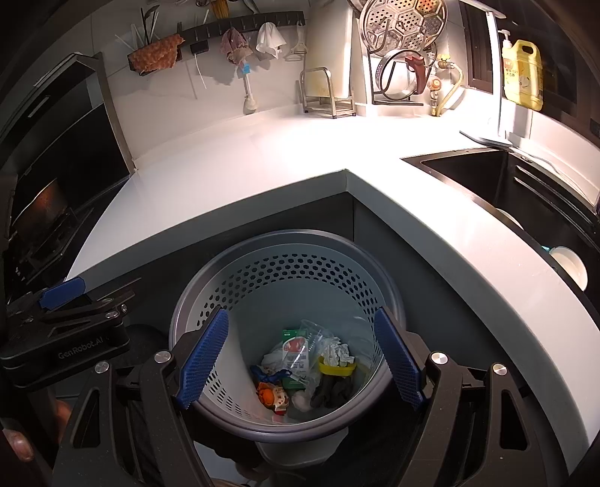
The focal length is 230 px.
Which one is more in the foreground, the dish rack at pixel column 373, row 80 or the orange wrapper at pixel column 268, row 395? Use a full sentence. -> Of the dish rack at pixel column 373, row 80 and the orange wrapper at pixel column 268, row 395, the camera is closer to the orange wrapper.
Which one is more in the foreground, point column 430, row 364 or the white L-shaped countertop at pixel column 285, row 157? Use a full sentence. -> Of point column 430, row 364 and the white L-shaped countertop at pixel column 285, row 157, the camera is closer to point column 430, row 364.
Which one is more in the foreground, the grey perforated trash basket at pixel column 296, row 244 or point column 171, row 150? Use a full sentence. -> Of the grey perforated trash basket at pixel column 296, row 244 and point column 171, row 150, the camera is closer to the grey perforated trash basket at pixel column 296, row 244.
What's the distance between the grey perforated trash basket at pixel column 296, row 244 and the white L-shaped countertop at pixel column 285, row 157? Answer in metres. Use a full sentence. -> The estimated distance from the white L-shaped countertop at pixel column 285, row 157 to the grey perforated trash basket at pixel column 296, row 244 is 0.155 metres.
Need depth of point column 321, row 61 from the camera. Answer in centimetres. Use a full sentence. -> The distance between the lens and point column 321, row 61 is 51.1 centimetres.
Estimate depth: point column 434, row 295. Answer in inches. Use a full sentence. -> From the viewpoint of this photo, point column 434, row 295 is 9.1 inches away.
